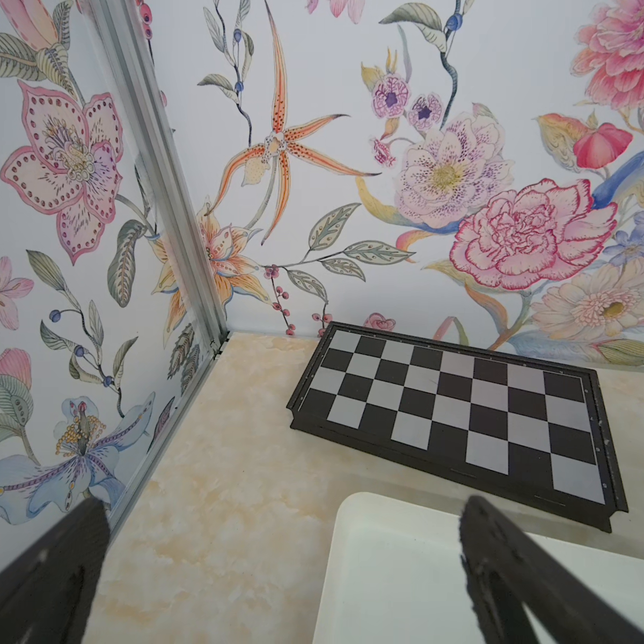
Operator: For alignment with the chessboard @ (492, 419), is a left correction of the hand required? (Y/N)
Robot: N
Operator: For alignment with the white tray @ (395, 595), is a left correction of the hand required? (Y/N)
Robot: N
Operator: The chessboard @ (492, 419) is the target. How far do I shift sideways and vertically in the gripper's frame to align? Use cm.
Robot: To center the chessboard @ (492, 419) on the tool axis, the gripper moves 21.5 cm right and 17.3 cm down.
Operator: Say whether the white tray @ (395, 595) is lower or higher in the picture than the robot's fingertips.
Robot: The white tray @ (395, 595) is lower in the picture.
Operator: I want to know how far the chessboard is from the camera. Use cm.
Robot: The distance from the camera to the chessboard is 37.6 cm.
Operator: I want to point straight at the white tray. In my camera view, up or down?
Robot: Aiming the end effector at the white tray requires, in the camera image, a move down.
